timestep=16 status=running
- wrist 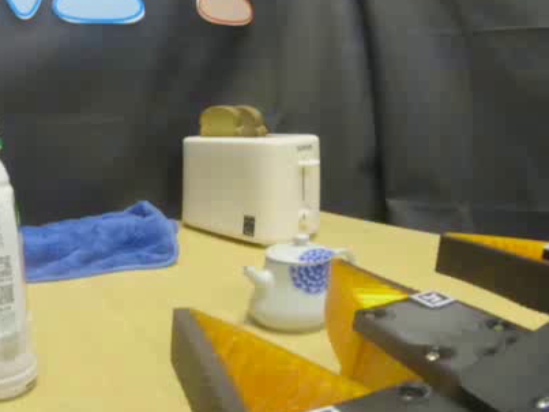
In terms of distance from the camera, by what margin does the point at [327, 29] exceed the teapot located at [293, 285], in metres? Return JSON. {"value_m": 0.617}
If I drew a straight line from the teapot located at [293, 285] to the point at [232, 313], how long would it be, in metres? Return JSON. {"value_m": 0.104}
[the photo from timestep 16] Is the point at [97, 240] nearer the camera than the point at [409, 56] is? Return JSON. {"value": true}
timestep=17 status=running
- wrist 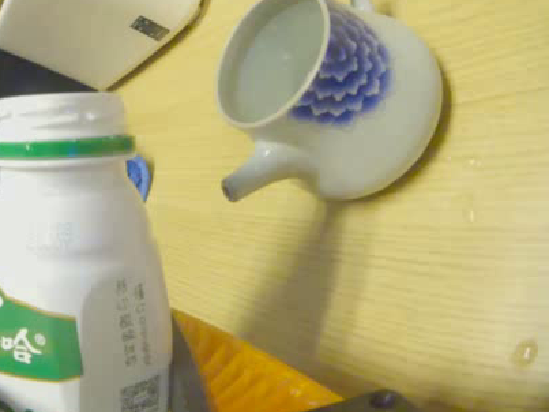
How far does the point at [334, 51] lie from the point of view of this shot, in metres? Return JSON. {"value_m": 0.131}
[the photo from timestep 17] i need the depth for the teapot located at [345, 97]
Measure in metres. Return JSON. {"value_m": 0.139}
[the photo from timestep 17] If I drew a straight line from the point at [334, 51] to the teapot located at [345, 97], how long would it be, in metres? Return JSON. {"value_m": 0.017}
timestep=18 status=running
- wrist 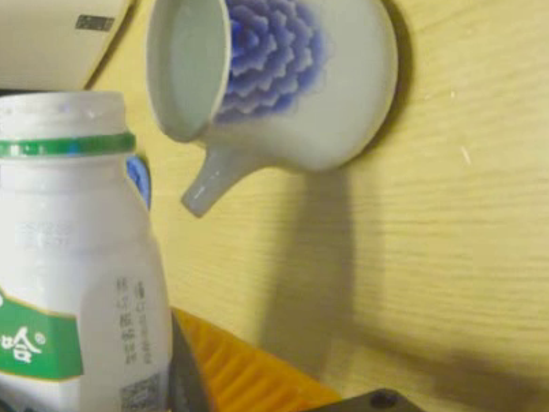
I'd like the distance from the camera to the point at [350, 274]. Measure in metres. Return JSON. {"value_m": 0.182}
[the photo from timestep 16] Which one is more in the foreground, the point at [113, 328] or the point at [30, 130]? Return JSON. {"value": "point at [113, 328]"}
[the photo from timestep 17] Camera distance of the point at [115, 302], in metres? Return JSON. {"value_m": 0.100}
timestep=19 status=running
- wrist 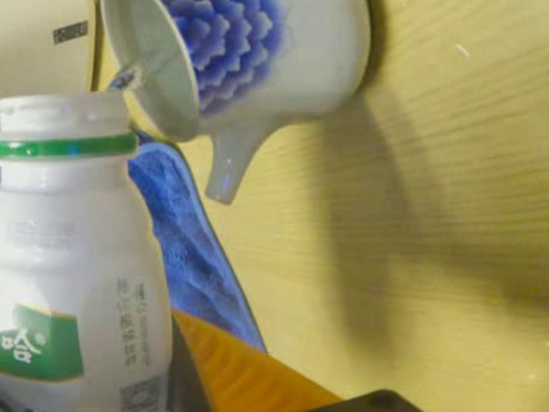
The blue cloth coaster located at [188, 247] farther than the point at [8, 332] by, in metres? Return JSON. {"value_m": 0.319}
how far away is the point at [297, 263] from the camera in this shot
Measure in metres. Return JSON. {"value_m": 0.283}
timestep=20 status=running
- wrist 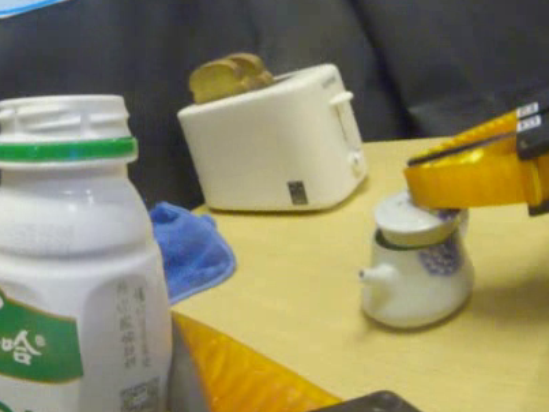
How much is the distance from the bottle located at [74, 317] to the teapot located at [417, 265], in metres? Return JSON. {"value_m": 0.220}
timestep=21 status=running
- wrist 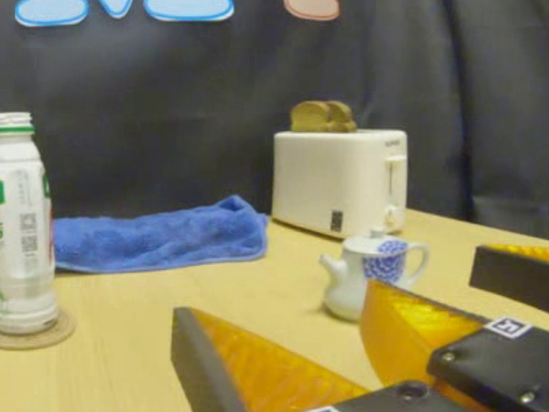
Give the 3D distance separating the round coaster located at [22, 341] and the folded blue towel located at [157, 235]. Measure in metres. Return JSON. {"value_m": 0.282}
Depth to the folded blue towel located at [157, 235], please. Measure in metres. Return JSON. {"value_m": 0.587}
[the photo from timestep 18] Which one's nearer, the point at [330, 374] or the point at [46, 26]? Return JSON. {"value": "point at [330, 374]"}
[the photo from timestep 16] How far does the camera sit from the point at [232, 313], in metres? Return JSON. {"value_m": 0.437}
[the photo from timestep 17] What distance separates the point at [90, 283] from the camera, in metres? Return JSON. {"value_m": 0.094}
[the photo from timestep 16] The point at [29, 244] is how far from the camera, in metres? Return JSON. {"value_m": 0.498}
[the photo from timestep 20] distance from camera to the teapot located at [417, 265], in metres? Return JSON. {"value_m": 0.264}
